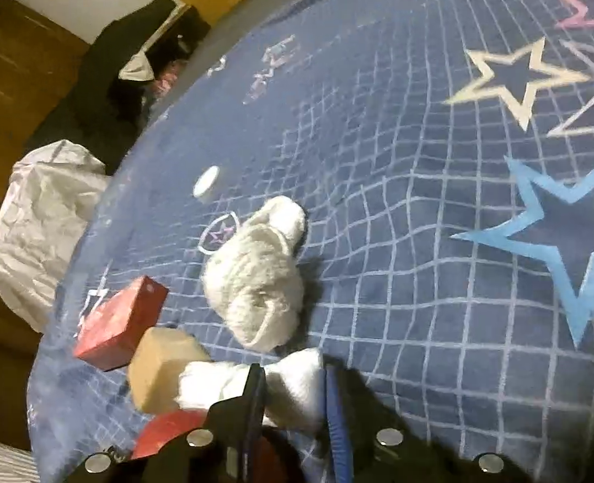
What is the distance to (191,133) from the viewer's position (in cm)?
55.9

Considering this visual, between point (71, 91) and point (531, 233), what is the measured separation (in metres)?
2.192

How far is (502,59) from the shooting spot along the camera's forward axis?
152mm

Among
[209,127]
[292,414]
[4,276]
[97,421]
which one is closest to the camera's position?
[292,414]

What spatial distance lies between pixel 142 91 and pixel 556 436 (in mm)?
1823

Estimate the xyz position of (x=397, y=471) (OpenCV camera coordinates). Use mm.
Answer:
(22, 47, 57)

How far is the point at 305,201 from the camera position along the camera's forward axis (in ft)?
0.712

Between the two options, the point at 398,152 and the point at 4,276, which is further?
the point at 4,276

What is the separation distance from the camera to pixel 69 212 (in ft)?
3.999

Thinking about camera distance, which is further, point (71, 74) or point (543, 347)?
point (71, 74)

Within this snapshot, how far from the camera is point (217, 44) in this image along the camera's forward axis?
40.55 inches

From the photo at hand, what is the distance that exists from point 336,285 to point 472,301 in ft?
0.220

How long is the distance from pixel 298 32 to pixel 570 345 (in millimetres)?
536

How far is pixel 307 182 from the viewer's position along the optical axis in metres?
0.228

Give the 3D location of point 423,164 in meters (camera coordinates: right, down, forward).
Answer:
(0.063, -0.040, 0.160)

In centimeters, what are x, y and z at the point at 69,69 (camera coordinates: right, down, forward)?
(-150.8, -122.3, 169.4)

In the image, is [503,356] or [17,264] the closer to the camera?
[503,356]

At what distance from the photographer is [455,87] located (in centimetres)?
16.9

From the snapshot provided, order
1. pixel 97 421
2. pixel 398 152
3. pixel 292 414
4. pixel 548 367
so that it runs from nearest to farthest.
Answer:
pixel 548 367 < pixel 292 414 < pixel 398 152 < pixel 97 421

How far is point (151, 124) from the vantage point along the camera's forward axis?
1111 millimetres

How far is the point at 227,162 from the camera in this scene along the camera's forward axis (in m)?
0.361

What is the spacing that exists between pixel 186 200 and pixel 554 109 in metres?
0.376

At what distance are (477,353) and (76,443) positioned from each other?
18.18 inches
